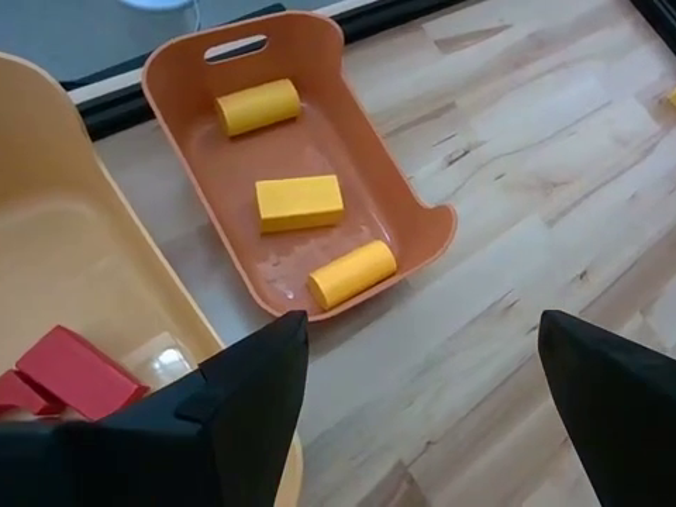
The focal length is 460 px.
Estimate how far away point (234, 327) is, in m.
0.321
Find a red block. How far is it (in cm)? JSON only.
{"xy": [64, 364], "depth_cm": 25.8}
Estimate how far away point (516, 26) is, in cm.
49.4
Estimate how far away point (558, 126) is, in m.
0.467
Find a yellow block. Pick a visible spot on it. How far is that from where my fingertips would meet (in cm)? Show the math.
Where the fingertips would meet: at (422, 338), depth ≈ 11.0 cm
Yellow block: at (362, 268), depth ≈ 32.6 cm
Forward = object depth − fingertip depth = 32.6 − 11.0 = 21.6 cm
Right of the fingertips ≈ -2.3 cm
Down from the fingertips ≈ -1.2 cm
Total distance = √(forward² + right² + down²) = √(21.6² + (-2.3)² + (-1.2)²) = 21.8 cm
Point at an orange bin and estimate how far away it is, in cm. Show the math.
Location: (324, 142)
Opposite edges: (205, 205), (366, 116)
Apparent size = √((366 − 205)² + (205 − 116)²) = 184 px
True size ≈ 13.8 cm
Distance = focal length × true size / apparent size = 460 × 13.8 / 184 = 34.5 cm
